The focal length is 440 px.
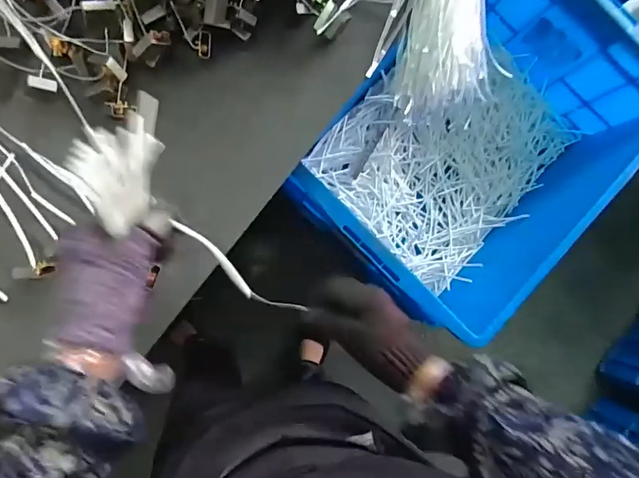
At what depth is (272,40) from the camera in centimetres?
52.4

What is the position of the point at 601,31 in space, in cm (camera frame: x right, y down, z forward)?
(44.2, -32.7, 70.2)

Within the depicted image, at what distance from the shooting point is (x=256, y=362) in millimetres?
1035

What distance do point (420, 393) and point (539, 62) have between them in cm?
66.8

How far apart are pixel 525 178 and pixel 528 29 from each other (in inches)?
10.24

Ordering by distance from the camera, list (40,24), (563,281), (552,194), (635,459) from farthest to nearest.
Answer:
(563,281) → (552,194) → (40,24) → (635,459)

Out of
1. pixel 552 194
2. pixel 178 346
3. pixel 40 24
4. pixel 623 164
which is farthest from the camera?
pixel 178 346

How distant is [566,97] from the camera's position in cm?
80.4

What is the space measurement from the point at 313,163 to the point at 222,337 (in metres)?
0.52

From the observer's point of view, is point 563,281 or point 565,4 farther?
point 563,281

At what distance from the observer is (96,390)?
299 mm

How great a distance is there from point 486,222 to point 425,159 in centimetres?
16.4

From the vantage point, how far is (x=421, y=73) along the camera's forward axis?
0.52 meters

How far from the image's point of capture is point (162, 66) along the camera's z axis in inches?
19.55

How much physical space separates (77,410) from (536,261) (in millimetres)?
598

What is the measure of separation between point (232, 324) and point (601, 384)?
0.98 m

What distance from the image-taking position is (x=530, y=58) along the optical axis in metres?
0.80

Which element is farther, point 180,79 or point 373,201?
point 373,201

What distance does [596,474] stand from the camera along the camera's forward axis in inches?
13.00

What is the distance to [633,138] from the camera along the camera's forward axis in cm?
70.7

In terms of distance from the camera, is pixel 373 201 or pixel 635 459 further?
pixel 373 201

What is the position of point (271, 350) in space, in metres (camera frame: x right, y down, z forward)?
(-0.113, 0.260, 1.022)

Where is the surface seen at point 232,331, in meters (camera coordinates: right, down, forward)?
(-0.214, 0.228, 1.073)
